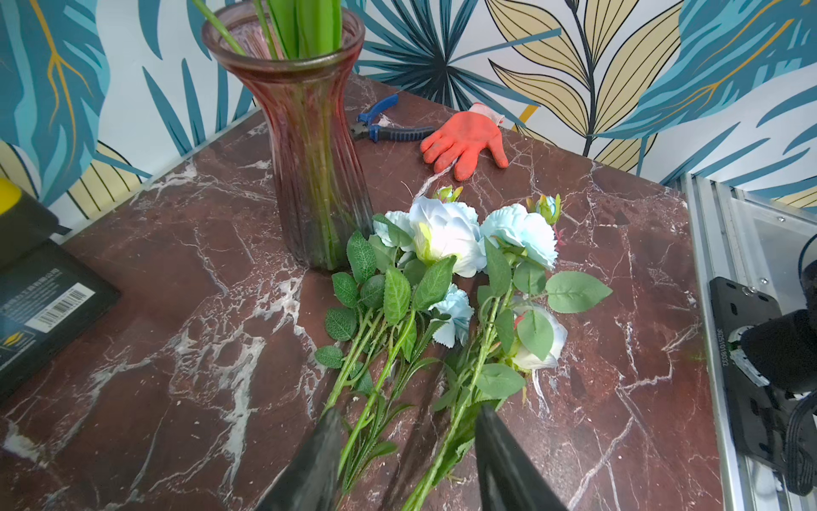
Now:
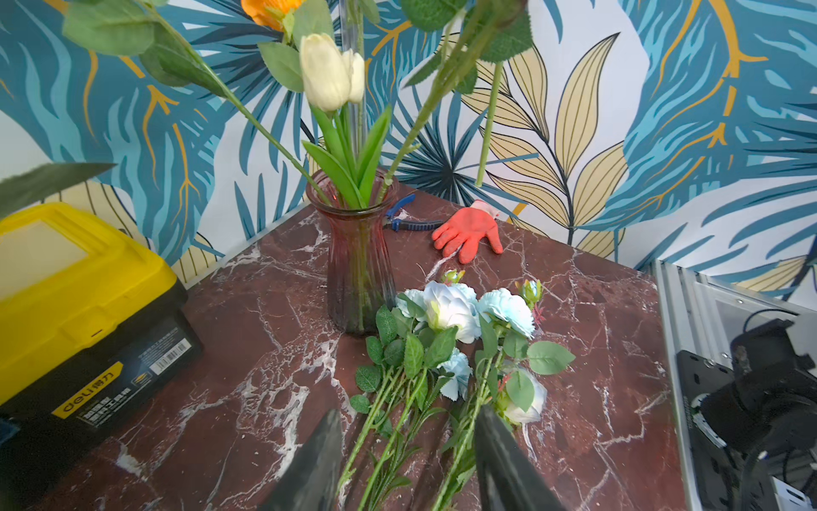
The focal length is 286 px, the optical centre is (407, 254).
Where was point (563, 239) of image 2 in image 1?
[579, 151]
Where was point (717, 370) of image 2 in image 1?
[757, 298]
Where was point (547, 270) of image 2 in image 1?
[561, 187]
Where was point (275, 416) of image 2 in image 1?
[220, 376]
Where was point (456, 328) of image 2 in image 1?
[453, 259]
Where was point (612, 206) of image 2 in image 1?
[648, 103]
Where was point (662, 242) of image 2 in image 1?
[700, 150]
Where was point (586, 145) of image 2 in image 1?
[627, 14]
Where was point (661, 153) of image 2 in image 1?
[732, 19]
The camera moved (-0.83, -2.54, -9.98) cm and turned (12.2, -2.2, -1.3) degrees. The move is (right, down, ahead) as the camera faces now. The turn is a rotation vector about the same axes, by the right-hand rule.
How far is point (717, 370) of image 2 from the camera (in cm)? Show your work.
Match in image 1: (757, 298)
Lens distortion: small
Corrected for the turn = (757, 298) rotated by (-12.2, 2.2, 1.3) degrees = (808, 377)
Shift in x = 808 - 717 = 91 px
Pixels from centre = 808 - 407 = 401 px
Depth = (focal length * move right - pixels from centre * move ahead) / shift = (286 * (-0.83) - 401 * (-9.98)) / 91 = (-237.38 - (-4001.98)) / 91 = 3764.6 / 91 = 41.4 cm
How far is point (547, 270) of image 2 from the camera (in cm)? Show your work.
Match in image 1: (561, 187)
Lens distortion: small
Corrected for the turn = (561, 187) rotated by (-12.2, 2.2, 1.3) degrees = (572, 252)
Shift in x = 572 - 547 = 25 px
Pixels from centre = 572 - 407 = 165 px
Depth = (focal length * move right - pixels from centre * move ahead) / shift = (286 * (-0.83) - 165 * (-9.98)) / 25 = (-237.38 - (-1646.7)) / 25 = 1409.32 / 25 = 56.4 cm
